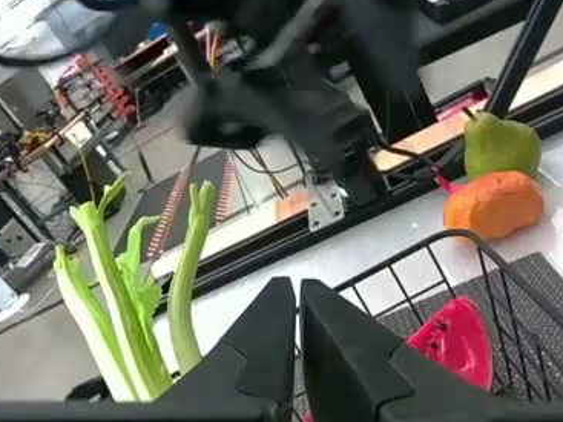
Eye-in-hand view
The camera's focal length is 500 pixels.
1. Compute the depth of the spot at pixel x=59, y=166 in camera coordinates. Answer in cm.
Roughly 401.0 cm from the viewpoint.
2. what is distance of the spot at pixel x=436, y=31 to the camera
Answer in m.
Roughly 0.898 m from the viewpoint.
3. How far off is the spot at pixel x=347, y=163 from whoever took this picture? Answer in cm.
The spot at pixel x=347, y=163 sits about 62.4 cm away.
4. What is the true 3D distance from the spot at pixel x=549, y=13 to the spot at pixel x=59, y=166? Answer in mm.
4083 mm or so.
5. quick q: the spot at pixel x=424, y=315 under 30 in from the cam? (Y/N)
Y.
